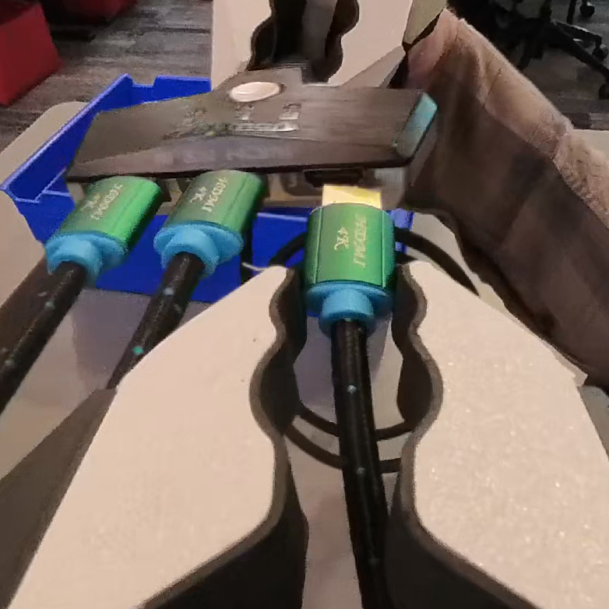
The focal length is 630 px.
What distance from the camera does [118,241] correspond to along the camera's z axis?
146mm

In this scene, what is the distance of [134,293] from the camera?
53.9 centimetres

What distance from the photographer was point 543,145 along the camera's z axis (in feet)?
1.08

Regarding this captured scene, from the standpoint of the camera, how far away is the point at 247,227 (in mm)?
150

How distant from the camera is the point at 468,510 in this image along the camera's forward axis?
72mm

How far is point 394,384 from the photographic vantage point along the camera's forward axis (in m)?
0.45

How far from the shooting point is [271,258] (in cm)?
44.7
